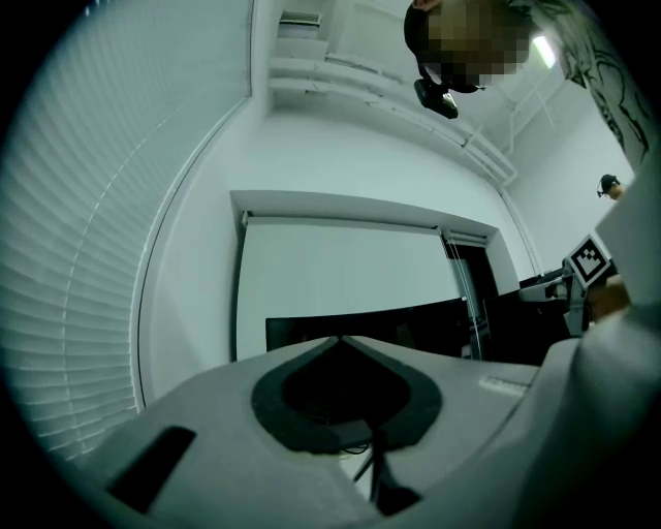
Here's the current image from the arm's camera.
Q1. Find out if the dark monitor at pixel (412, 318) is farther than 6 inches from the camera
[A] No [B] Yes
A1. B

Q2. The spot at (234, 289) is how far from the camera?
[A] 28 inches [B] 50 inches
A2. A

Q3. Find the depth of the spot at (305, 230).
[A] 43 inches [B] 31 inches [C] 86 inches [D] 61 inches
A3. B

